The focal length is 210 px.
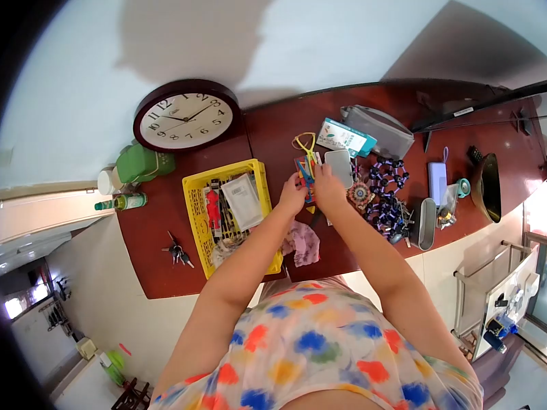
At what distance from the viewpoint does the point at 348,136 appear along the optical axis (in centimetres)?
51.3

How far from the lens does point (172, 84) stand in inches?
13.42

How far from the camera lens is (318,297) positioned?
338mm

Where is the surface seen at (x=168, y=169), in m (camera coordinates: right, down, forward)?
(-0.346, -0.114, 0.616)

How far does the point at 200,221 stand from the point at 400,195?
0.62 meters

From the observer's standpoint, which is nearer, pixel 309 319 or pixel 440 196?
pixel 309 319

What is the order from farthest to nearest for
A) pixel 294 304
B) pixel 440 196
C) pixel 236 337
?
pixel 440 196, pixel 294 304, pixel 236 337

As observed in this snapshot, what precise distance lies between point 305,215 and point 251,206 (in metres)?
0.16

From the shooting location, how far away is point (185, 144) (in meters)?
0.58

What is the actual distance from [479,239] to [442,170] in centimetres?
153.1

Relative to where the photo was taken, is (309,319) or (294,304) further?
(294,304)

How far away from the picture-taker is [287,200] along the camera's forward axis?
1.563 ft

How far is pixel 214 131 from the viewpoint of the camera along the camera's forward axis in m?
0.58

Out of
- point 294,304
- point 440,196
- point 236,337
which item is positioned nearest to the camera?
point 236,337

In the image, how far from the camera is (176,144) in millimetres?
565

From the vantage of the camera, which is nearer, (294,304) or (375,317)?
(375,317)

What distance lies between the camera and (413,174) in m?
0.56

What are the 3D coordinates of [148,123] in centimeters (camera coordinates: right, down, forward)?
(-32.5, -20.4, 43.7)

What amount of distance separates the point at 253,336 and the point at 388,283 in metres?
0.26

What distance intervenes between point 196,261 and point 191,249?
0.138ft

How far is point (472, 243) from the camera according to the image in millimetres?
1149

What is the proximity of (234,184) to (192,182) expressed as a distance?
0.401ft

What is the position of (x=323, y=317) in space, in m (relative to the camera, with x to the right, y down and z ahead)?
(0.069, 0.167, 0.272)
